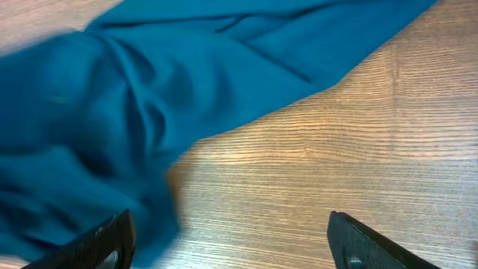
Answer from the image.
Current distance from fingertips to the teal garment at [178, 68] in centimetres?
about 20.6 centimeters
